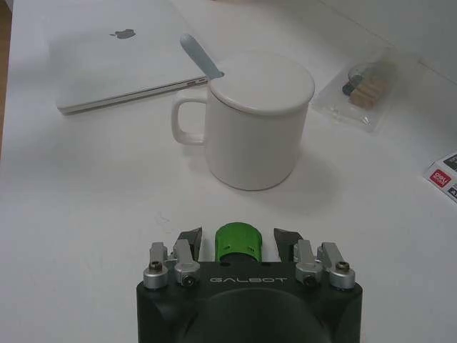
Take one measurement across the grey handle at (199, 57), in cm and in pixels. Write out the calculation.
Physical span ~ 3.9 cm
Edges: (182, 36), (217, 78)
Span in pixels = sqrt((217 - 182)**2 + (78 - 36)**2) = 55 px
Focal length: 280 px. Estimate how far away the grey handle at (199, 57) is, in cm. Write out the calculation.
Distance = focal length * physical span / span in pixels = 280 * 3.9 / 55 = 19.9 cm
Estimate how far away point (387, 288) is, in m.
0.213
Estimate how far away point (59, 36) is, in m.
0.425
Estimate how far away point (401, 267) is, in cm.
22.4
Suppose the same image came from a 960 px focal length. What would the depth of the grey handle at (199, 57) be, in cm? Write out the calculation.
Distance = focal length * physical span / span in pixels = 960 * 3.9 / 55 = 68.1 cm
